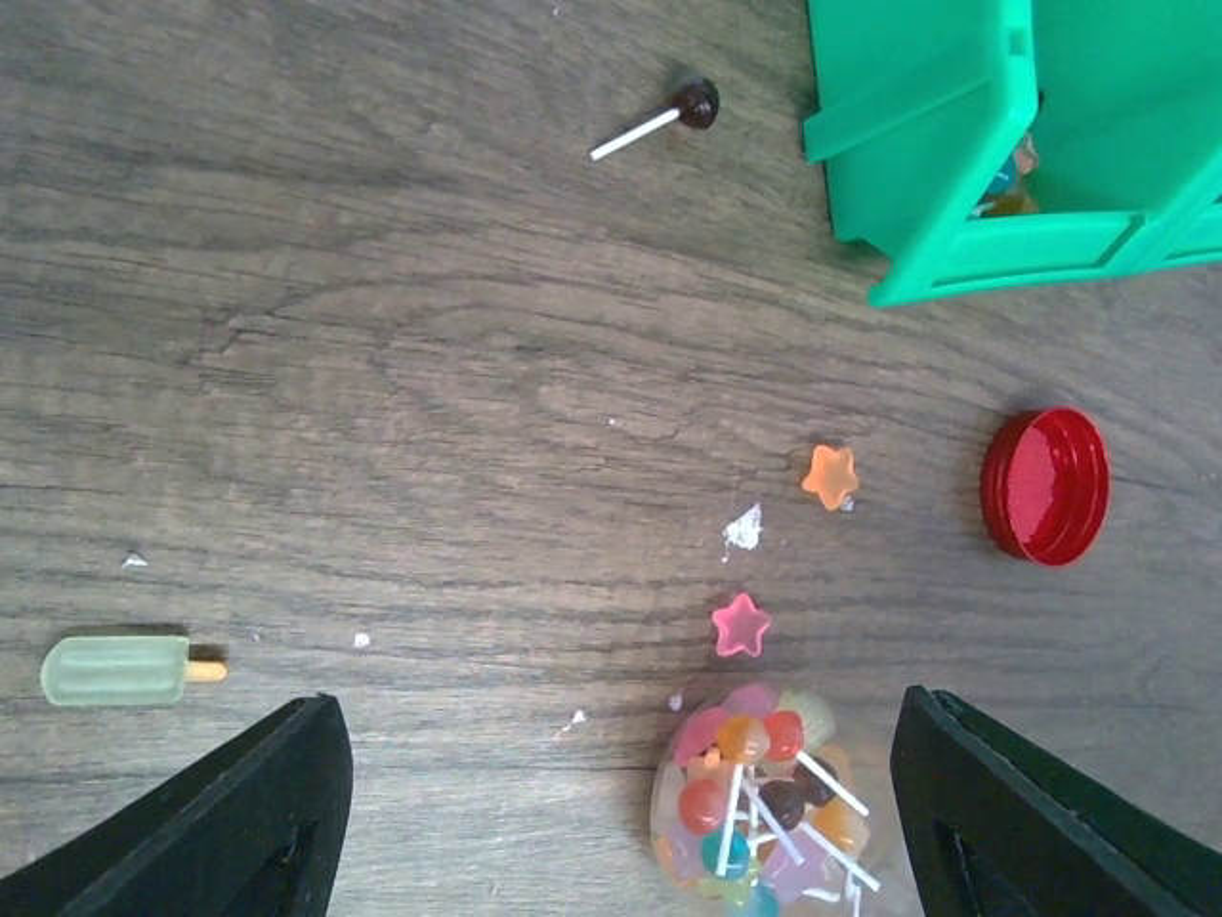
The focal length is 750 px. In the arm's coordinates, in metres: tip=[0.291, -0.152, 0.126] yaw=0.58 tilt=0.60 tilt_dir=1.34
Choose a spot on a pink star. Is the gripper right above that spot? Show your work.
Pink star: pixel (739, 621)
Spot straight below the gripper: (426, 584)
Offset right in the image ~ 0.099 m
Offset up in the image ~ -0.021 m
Image right, in the arm's axes = (cos(yaw), sin(yaw)) = (cos(0.58), sin(0.58)) = (0.836, 0.548)
Image up, in the arm's axes = (-sin(yaw), cos(yaw)) = (-0.548, 0.836)
Move = offset right * image right + offset up * image up = 0.099 * (0.836, 0.548) + (-0.021) * (-0.548, 0.836) = (0.094, 0.037) m
Goal = tip + move = (0.291, -0.152) + (0.094, 0.037) = (0.385, -0.115) m
Distance to move = sqrt(0.094**2 + 0.037**2) = 0.101 m
Lined up (within 0.02 m)? 0.101 >= 0.02, so no
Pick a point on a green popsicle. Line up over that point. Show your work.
Green popsicle: pixel (86, 669)
Spot straight below the gripper: (426, 584)
Offset right in the image ~ -0.076 m
Offset up in the image ~ -0.012 m
Image right, in the arm's axes = (cos(yaw), sin(yaw)) = (cos(0.58), sin(0.58)) = (0.836, 0.548)
Image up, in the arm's axes = (-sin(yaw), cos(yaw)) = (-0.548, 0.836)
Move = offset right * image right + offset up * image up = -0.076 * (0.836, 0.548) + (-0.012) * (-0.548, 0.836) = (-0.057, -0.052) m
Goal = tip + move = (0.291, -0.152) + (-0.057, -0.052) = (0.234, -0.204) m
Distance to move = sqrt((-0.057)**2 + (-0.052)**2) = 0.077 m
Lined up before the move (within 0.02 m)? 0.077 >= 0.02, so no
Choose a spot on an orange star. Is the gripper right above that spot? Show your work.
Orange star: pixel (833, 478)
Spot straight below the gripper: (426, 584)
Offset right in the image ~ 0.136 m
Offset up in the image ~ 0.025 m
Image right, in the arm's axes = (cos(yaw), sin(yaw)) = (cos(0.58), sin(0.58)) = (0.836, 0.548)
Image up, in the arm's axes = (-sin(yaw), cos(yaw)) = (-0.548, 0.836)
Move = offset right * image right + offset up * image up = 0.136 * (0.836, 0.548) + 0.025 * (-0.548, 0.836) = (0.100, 0.095) m
Goal = tip + move = (0.291, -0.152) + (0.100, 0.095) = (0.391, -0.057) m
Distance to move = sqrt(0.100**2 + 0.095**2) = 0.138 m
Lined up (within 0.02 m)? 0.138 >= 0.02, so no
